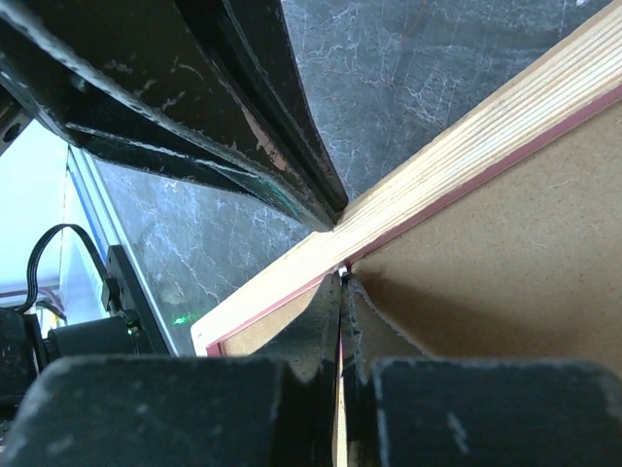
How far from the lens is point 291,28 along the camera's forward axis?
0.615ft

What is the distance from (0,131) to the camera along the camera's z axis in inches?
4.47

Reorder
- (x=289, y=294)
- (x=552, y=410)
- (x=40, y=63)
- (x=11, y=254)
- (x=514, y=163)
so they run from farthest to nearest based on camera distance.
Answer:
(x=11, y=254), (x=289, y=294), (x=514, y=163), (x=40, y=63), (x=552, y=410)

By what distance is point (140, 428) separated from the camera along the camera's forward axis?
32mm

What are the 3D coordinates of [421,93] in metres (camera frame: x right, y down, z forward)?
(0.037, -0.046, 0.137)

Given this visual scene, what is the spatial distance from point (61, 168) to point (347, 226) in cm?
54.8

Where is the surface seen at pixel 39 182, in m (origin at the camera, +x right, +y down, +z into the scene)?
(-0.346, -0.065, 0.566)

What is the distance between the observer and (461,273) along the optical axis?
12.1 centimetres

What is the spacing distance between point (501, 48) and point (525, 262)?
0.061 metres

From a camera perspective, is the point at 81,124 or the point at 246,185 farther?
the point at 246,185

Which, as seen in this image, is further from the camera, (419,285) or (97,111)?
(419,285)

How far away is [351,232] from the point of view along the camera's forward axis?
141mm

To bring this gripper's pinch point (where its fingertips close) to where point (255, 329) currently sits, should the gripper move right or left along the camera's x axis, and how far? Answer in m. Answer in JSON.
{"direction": "left", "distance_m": 0.038}

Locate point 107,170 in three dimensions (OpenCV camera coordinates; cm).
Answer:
(-19.9, -6.2, 42.9)

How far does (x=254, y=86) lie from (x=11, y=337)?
0.958 feet

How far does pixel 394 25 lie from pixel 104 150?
0.102 meters

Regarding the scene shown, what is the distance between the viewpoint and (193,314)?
29.7 centimetres

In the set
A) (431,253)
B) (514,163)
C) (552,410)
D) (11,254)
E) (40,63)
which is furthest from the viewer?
(11,254)

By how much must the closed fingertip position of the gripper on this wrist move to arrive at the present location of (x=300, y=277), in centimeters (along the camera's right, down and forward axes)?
(-1.5, 0.0, 1.9)

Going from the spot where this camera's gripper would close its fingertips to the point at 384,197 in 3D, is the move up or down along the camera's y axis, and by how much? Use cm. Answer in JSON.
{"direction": "up", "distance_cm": 2.8}

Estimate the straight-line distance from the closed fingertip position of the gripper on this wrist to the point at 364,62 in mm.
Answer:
82

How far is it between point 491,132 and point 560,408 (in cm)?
8.7

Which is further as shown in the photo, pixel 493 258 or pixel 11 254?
pixel 11 254

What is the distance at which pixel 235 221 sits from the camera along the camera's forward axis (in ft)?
0.791

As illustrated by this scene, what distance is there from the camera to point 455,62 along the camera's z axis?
0.416ft

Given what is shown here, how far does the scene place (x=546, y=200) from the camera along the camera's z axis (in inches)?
3.93
